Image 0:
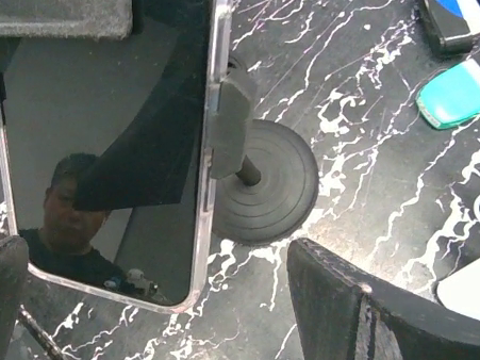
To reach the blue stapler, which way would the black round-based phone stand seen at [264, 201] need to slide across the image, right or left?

right

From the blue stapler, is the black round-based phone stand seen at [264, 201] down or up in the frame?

down

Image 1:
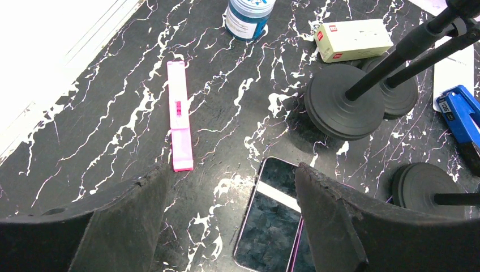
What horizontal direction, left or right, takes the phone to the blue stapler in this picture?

right

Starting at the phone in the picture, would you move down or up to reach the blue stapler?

up

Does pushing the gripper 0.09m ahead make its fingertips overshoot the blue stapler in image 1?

no

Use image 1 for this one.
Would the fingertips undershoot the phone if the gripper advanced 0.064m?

no

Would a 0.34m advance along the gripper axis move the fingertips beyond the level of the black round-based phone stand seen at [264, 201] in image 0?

yes

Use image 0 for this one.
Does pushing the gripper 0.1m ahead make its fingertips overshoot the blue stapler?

no

